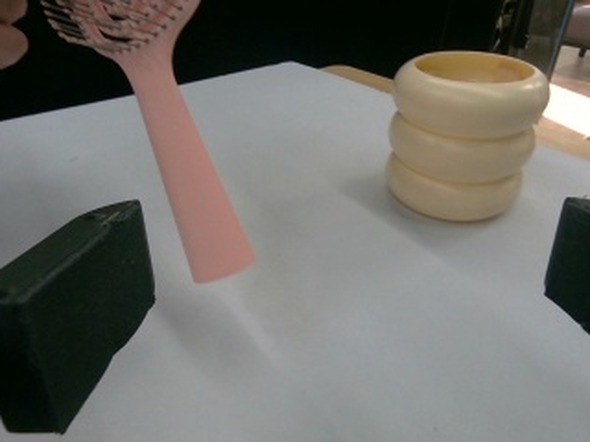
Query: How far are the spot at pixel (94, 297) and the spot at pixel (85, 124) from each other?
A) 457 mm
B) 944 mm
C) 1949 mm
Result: A
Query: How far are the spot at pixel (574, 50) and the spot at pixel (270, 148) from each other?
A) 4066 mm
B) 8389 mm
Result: A
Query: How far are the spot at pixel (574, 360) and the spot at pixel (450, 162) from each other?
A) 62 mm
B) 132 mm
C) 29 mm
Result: B
